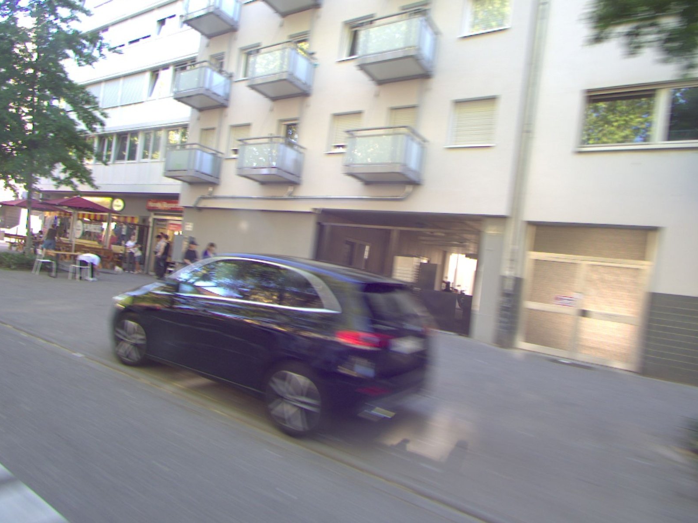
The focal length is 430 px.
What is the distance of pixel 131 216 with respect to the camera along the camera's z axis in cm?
2105

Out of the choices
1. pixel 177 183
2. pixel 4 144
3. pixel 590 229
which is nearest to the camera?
pixel 590 229

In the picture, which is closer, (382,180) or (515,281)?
(515,281)

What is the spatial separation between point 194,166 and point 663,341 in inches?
553

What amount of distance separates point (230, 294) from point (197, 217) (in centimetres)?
1341

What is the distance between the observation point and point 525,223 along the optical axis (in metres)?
10.2

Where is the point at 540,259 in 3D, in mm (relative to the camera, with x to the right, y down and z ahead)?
(4545, -55, 10226)

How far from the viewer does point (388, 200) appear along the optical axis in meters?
11.9

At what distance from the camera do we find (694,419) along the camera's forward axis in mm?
6056

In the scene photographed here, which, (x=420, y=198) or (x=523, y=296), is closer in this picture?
(x=523, y=296)

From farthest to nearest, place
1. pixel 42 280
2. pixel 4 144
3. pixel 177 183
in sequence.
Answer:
1. pixel 177 183
2. pixel 4 144
3. pixel 42 280

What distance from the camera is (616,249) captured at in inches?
369

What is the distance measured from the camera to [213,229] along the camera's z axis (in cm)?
1624

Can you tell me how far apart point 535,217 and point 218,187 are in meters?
11.0

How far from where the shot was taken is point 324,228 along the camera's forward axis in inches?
550

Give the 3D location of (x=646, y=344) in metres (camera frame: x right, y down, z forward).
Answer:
(6.15, 1.66, 8.85)

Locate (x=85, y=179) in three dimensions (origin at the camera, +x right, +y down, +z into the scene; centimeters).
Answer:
(-889, -267, 1459)

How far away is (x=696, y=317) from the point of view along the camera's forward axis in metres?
8.26

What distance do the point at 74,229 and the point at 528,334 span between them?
2429cm

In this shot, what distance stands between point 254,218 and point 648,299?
1154cm

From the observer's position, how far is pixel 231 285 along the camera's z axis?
177 inches

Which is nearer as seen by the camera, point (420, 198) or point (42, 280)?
point (420, 198)

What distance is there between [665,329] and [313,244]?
30.1 feet
